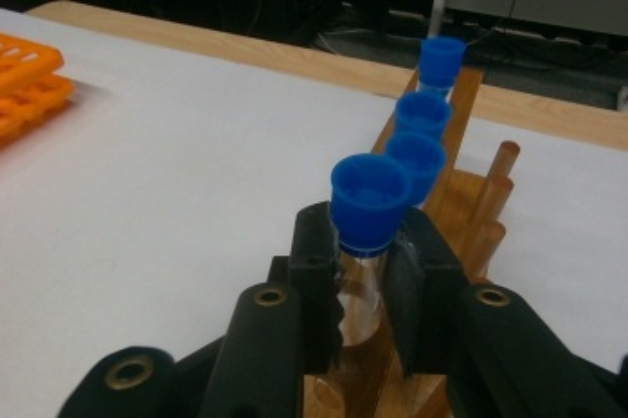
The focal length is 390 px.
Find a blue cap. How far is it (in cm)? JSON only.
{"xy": [369, 175], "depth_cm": 8.2}
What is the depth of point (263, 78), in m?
0.380
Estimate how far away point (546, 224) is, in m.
0.248
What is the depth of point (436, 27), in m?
1.511
